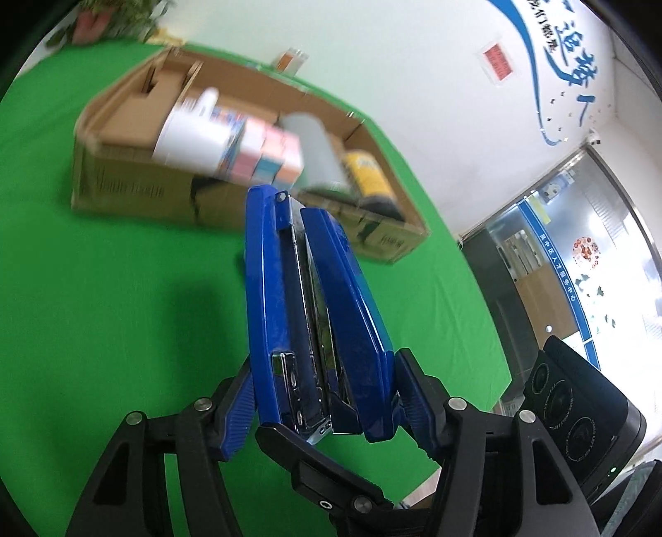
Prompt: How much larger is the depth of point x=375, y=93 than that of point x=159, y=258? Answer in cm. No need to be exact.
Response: 73 cm

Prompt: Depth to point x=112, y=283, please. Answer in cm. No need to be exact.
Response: 15 cm

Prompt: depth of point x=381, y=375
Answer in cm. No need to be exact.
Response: 10 cm

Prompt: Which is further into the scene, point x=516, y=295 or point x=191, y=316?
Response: Point x=516, y=295

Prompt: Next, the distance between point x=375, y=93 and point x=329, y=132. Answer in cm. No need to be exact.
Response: 69 cm

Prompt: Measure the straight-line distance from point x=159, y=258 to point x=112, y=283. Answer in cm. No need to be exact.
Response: 5 cm

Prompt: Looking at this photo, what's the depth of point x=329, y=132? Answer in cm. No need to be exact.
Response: 52 cm

